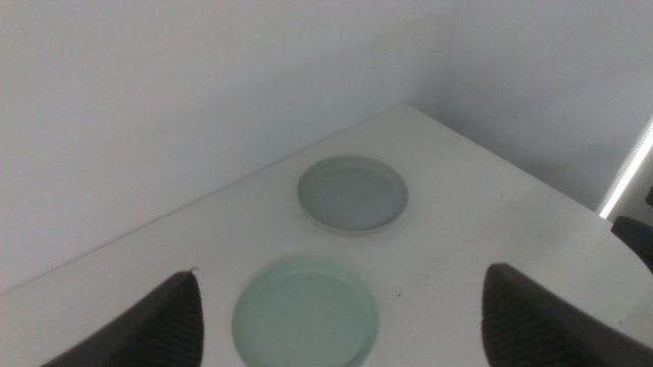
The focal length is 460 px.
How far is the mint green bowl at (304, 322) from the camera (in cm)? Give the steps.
Real span ≈ 18.6 cm
Opposite edges: (234, 312), (377, 312)
Apparent span = 377 - 234 = 143 px
Distance = focal length × real span / apparent span = 460 × 18.6 / 143 = 59.8 cm
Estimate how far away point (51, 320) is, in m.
0.607
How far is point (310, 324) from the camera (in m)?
0.598
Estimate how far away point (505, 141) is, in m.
1.007
